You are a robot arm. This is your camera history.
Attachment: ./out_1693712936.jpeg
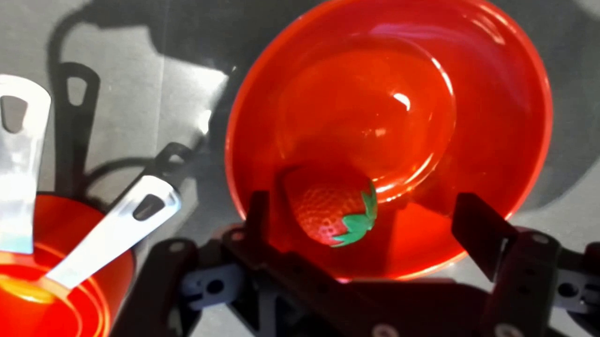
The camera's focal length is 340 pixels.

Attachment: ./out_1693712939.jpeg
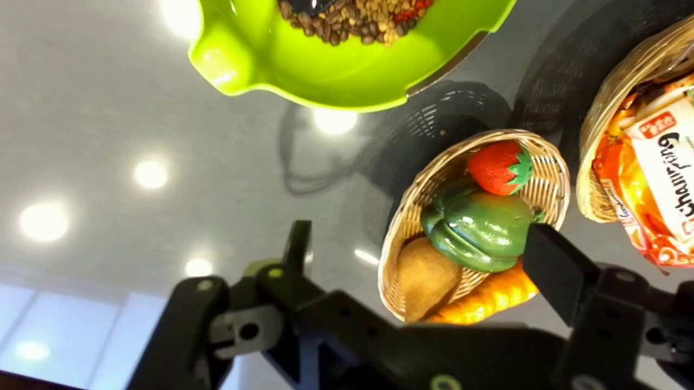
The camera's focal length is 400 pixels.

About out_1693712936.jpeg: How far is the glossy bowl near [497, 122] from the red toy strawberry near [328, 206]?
roughly 9.4 cm
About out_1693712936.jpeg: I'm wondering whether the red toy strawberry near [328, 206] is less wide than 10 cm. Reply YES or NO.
YES.
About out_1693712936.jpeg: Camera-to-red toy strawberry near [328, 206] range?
16.8 cm from the camera.
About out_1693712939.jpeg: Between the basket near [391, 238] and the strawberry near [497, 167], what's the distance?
That's roughly 10.7 cm.
